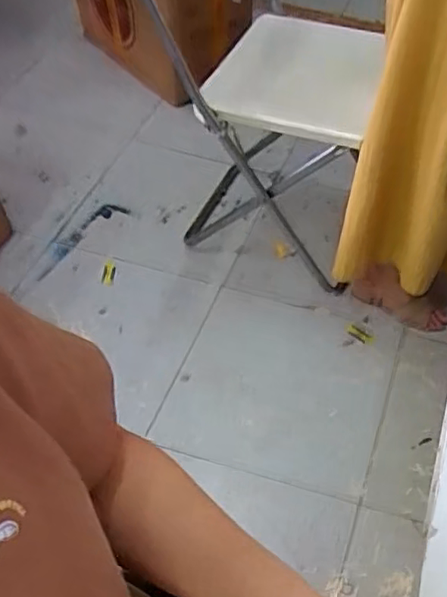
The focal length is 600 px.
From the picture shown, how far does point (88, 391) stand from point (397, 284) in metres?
1.018

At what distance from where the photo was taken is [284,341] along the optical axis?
133.9 centimetres

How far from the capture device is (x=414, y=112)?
1.194m

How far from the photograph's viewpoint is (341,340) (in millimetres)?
1319

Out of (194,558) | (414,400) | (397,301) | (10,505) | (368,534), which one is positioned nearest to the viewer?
(10,505)

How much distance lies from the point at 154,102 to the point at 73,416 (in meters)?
1.666

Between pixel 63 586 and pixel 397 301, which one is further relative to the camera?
pixel 397 301

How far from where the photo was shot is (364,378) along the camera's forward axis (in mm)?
1254

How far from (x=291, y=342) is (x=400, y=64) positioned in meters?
0.586

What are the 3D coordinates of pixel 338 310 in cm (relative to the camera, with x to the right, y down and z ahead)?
(27.0, 3.3, 137.3)

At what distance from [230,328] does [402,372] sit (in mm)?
404

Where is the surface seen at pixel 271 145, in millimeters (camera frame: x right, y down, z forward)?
(142, -401, 1705)

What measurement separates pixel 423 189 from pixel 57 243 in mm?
880

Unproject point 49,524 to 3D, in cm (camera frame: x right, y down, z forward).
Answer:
(-8.0, 10.6, 27.6)

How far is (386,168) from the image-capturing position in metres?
1.278

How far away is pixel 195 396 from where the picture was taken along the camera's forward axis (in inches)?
50.52

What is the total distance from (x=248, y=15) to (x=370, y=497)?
1.271 metres

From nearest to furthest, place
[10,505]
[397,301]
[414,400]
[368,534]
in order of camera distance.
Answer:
[10,505] < [368,534] < [414,400] < [397,301]

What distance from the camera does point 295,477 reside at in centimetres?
118.6

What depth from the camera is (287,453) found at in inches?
47.87

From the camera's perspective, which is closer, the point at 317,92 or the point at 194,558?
the point at 194,558

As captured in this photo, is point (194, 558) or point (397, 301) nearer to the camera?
point (194, 558)

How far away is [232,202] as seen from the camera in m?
1.591
